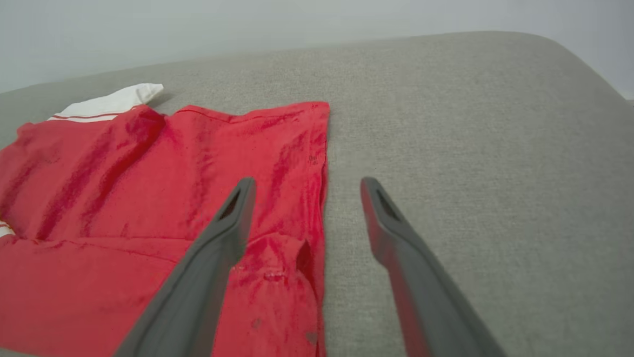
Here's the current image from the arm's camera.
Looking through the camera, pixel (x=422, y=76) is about 12.2in away.
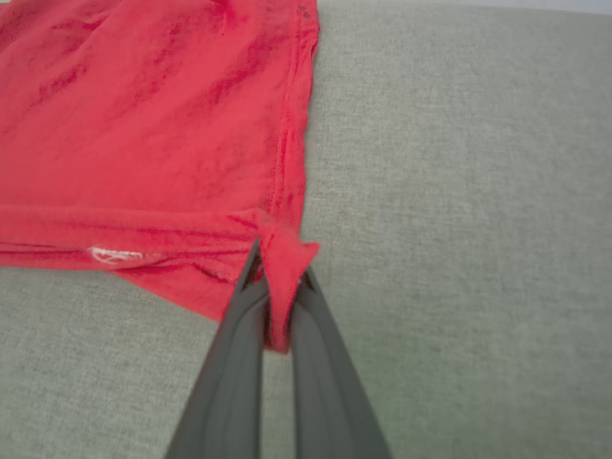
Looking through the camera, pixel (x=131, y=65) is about 7.6in away.
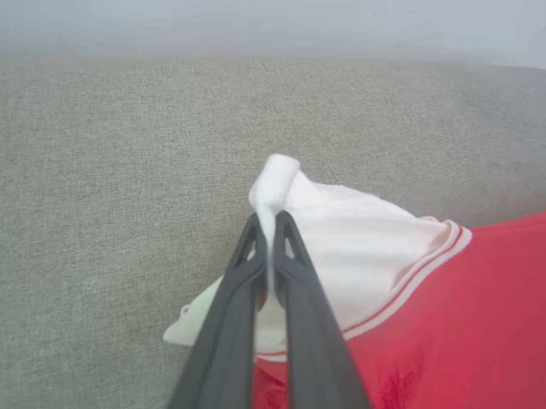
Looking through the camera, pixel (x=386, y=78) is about 13.5in away.
